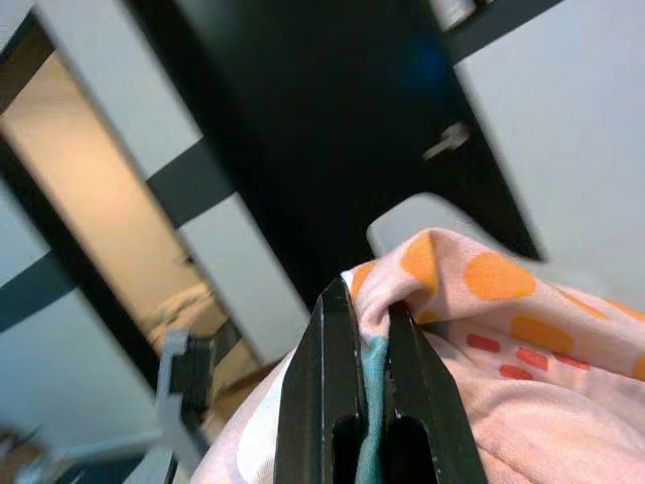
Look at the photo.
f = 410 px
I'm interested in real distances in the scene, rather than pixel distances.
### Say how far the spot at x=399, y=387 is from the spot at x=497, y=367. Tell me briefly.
Roughly 4.3 cm.

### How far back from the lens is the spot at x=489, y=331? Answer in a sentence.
The camera is 10.3 cm from the spot at x=489, y=331.

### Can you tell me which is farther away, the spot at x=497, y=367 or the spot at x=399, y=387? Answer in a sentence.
The spot at x=497, y=367 is more distant.

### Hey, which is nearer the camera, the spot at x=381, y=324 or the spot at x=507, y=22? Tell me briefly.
The spot at x=381, y=324, I think.

